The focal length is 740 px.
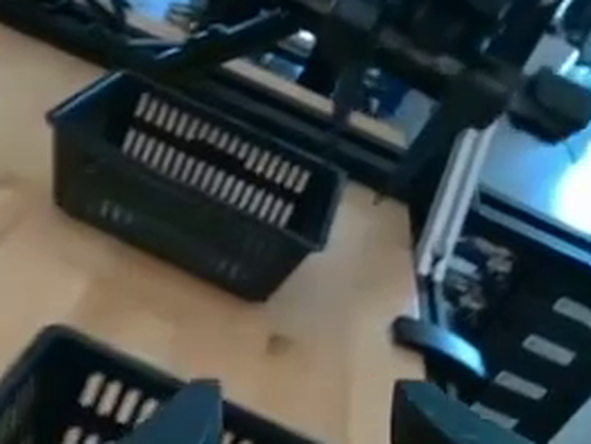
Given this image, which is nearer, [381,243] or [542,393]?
[381,243]

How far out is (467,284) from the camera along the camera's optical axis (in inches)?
24.86

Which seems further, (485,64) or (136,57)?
(136,57)

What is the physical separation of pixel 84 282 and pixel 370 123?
0.413m

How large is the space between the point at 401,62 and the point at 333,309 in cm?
14.5

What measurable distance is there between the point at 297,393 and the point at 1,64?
33.5cm

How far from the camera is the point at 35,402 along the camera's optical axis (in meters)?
0.233

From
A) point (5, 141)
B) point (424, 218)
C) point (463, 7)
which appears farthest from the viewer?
point (424, 218)

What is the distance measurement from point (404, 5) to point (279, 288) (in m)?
0.167

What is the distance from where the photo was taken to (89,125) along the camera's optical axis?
0.417 meters

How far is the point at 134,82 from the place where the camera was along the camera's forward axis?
1.524 feet

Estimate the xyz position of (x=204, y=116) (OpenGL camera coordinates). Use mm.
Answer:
(-59, 67, -475)

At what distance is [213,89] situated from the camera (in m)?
0.614

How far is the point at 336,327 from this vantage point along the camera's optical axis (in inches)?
16.64

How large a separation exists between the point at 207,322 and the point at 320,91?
439 millimetres

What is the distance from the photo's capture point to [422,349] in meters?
0.437

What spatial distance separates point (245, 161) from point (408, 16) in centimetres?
14.2

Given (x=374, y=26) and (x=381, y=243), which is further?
(x=381, y=243)

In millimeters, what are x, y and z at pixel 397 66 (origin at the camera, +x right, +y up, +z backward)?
(52, 80, -401)

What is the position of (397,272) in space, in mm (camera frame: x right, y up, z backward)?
(69, -36, -515)

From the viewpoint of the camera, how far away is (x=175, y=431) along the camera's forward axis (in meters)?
0.084

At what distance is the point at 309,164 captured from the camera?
477 mm

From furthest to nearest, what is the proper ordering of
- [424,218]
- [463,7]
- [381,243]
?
[424,218] → [381,243] → [463,7]
